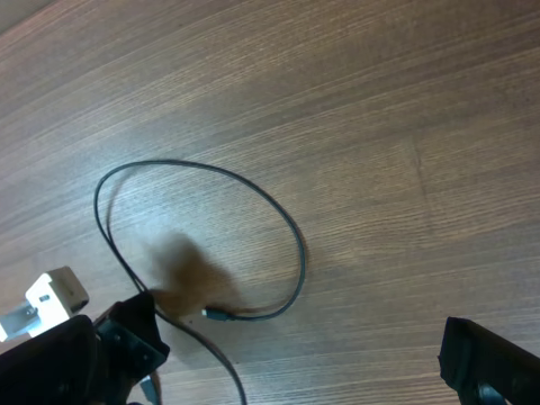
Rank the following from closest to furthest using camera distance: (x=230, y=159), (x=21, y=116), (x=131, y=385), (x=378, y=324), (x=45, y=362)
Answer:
(x=45, y=362)
(x=131, y=385)
(x=378, y=324)
(x=230, y=159)
(x=21, y=116)

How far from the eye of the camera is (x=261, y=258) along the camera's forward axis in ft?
1.259

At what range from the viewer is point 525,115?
0.997ft

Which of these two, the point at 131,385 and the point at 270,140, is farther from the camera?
the point at 270,140

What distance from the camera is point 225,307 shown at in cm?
40.1

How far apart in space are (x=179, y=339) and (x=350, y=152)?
28.4cm

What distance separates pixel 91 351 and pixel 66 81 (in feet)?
1.434

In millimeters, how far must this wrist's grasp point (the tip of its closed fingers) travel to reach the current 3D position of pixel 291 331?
304

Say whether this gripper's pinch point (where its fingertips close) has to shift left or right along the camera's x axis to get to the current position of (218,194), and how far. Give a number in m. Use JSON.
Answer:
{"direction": "left", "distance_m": 0.056}

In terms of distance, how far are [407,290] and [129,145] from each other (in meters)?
0.336

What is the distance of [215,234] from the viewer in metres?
0.397

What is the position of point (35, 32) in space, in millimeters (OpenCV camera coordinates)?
(-287, -209, 446)

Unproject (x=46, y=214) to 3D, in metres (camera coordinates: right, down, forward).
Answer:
(-0.284, 0.015, 0.464)

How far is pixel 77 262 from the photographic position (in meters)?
0.456

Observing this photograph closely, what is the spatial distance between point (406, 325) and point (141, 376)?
0.820ft

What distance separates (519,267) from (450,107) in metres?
0.153

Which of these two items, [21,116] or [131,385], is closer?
[131,385]

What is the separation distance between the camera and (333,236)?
360mm

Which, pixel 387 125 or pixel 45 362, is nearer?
pixel 45 362

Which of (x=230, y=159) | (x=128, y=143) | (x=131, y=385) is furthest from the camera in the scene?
(x=128, y=143)

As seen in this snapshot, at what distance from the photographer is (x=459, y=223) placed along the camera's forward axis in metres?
0.326

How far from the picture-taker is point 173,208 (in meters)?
0.409

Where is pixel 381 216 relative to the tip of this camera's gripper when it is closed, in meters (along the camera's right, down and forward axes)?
(0.105, -0.021, 0.250)

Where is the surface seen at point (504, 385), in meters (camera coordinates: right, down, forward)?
(0.047, 0.037, 0.072)

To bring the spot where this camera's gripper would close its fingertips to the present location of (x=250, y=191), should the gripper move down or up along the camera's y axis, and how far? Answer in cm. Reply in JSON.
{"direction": "up", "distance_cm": 4.6}

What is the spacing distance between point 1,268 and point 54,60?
0.287 metres

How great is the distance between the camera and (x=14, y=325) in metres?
0.310
